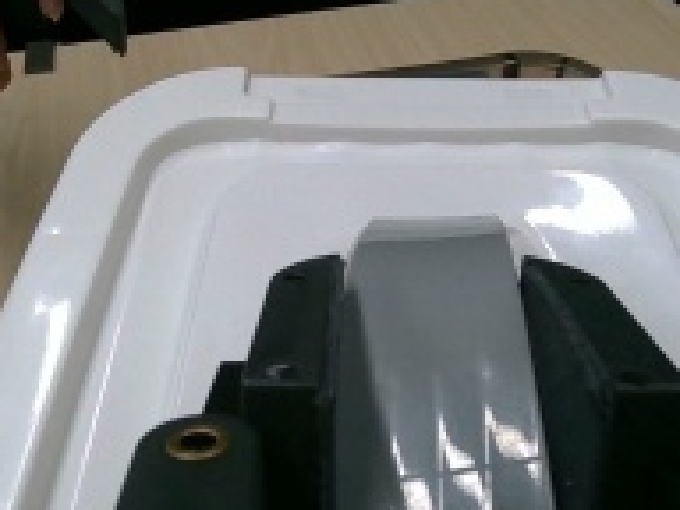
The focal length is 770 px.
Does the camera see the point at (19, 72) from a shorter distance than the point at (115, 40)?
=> no
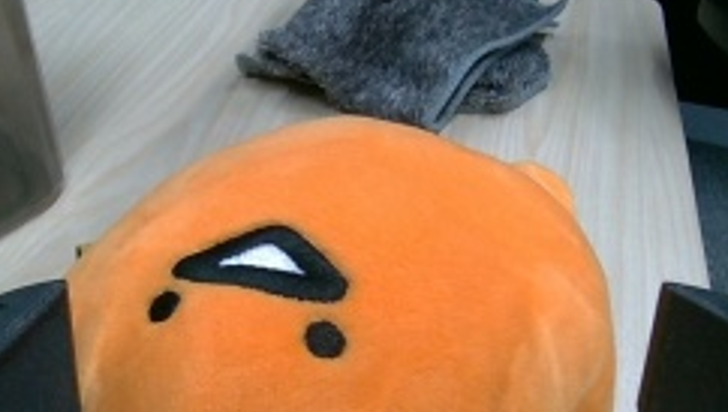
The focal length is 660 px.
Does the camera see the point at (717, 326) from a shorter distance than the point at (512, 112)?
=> yes
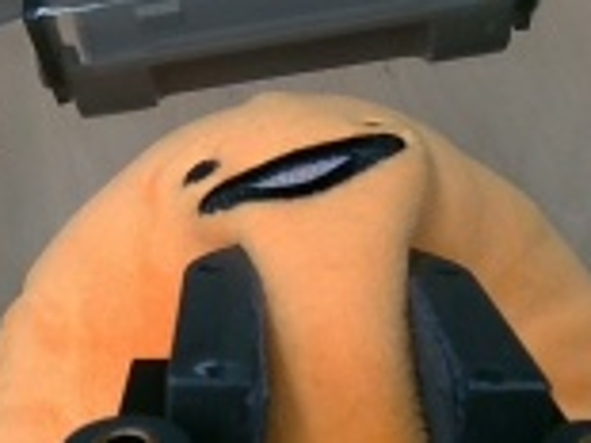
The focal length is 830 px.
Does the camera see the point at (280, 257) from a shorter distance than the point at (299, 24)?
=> yes
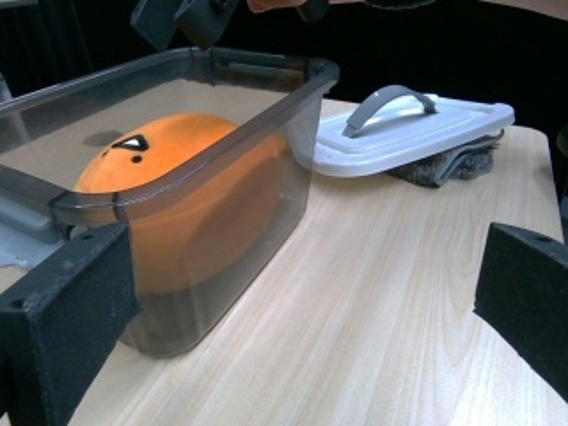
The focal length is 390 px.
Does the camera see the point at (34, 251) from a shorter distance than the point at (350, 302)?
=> yes
